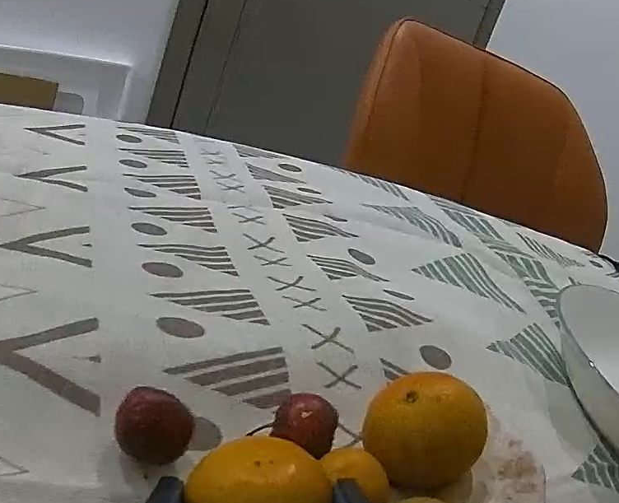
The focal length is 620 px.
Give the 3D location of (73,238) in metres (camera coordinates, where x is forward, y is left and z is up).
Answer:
(0.265, 0.107, 0.008)

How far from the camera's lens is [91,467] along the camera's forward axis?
15.9cm

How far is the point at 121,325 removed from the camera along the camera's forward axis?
0.21 m

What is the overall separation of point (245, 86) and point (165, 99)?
0.725 feet

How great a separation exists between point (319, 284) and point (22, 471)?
0.587 feet

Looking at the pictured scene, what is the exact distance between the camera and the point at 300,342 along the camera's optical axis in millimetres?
242

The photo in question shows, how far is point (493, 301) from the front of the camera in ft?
1.21

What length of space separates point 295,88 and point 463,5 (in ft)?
1.86

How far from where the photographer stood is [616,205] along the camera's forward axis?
4.017 ft

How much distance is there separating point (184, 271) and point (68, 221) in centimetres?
6.6

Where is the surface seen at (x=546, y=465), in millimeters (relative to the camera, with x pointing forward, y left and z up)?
(235, -103, -87)

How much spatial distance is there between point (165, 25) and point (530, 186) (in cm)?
106.5

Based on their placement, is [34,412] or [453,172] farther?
[453,172]

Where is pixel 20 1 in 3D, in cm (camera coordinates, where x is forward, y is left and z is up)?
(137.0, 72.0, 67.8)

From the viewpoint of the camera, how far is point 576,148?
874 mm

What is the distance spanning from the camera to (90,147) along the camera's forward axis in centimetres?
38.0

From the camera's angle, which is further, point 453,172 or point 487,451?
point 453,172

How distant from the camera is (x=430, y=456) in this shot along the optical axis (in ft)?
0.62

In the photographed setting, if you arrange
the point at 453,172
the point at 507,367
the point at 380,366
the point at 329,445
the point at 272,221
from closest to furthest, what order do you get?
the point at 329,445, the point at 380,366, the point at 507,367, the point at 272,221, the point at 453,172

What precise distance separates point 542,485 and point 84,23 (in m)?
1.58

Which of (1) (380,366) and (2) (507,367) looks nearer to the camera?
(1) (380,366)

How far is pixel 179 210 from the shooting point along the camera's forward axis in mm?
335

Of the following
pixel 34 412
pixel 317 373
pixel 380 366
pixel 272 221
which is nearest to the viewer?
pixel 34 412
